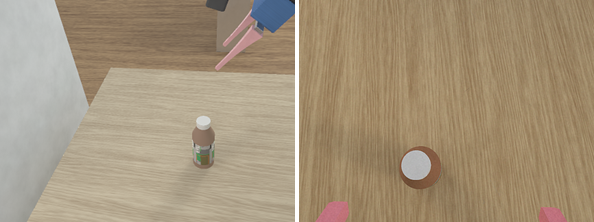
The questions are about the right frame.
Q1. How far is the bottle from the end of the gripper fingers, in cm? A rough figure will do.
A1. 15

